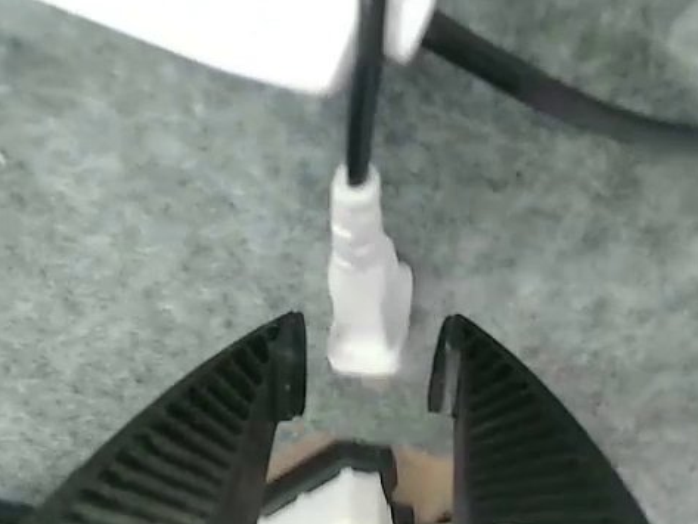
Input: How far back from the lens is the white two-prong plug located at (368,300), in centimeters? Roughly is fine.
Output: 12 centimeters
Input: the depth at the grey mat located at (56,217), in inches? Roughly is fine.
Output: 5 inches
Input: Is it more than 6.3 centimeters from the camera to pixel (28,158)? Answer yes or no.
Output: yes
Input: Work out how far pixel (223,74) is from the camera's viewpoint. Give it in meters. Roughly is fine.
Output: 0.11 meters
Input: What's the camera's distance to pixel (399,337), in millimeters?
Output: 131 millimeters
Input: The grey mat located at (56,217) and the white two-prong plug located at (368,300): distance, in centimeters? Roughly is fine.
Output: 6 centimeters
